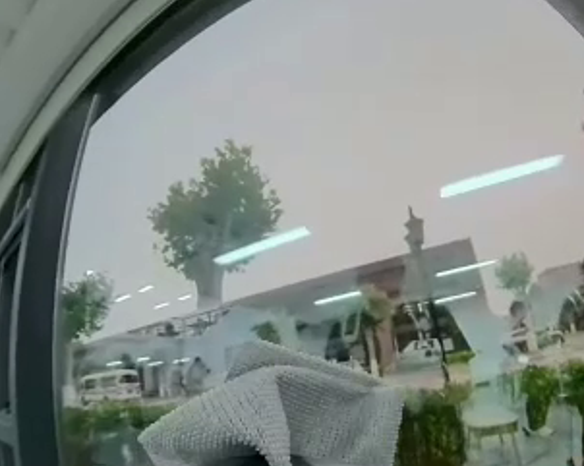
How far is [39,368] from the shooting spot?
624 mm

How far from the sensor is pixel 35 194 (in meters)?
0.83

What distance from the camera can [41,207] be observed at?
32.73 inches

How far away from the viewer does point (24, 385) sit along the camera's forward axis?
0.56 meters

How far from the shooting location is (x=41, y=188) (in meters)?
0.86

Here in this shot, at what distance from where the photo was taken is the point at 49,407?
592 millimetres

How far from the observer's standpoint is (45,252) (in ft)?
2.60

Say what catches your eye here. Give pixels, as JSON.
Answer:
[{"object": "grey cloth", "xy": [271, 430]}]
